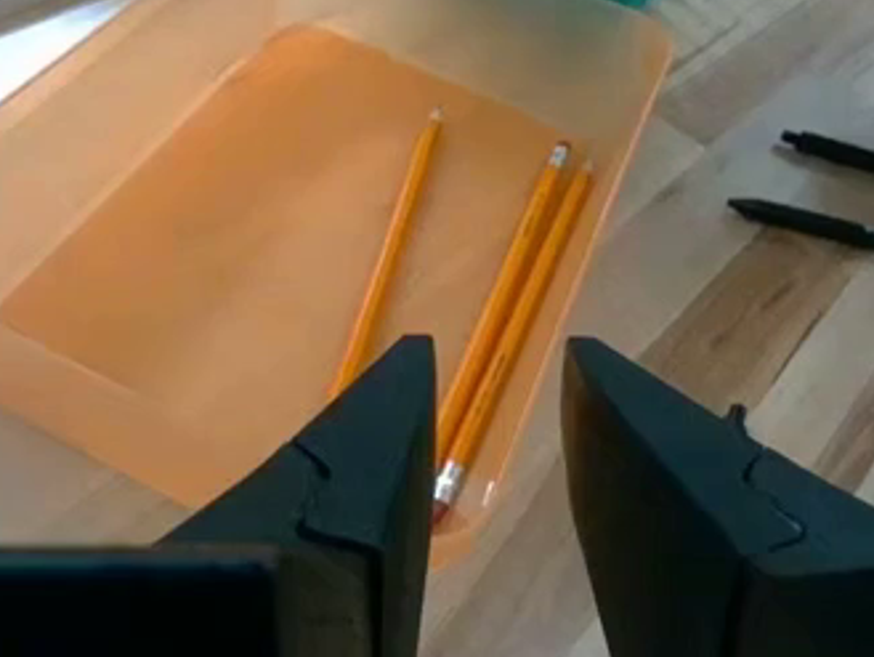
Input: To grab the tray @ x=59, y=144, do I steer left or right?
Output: left
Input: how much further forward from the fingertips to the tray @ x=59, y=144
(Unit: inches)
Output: 7.6
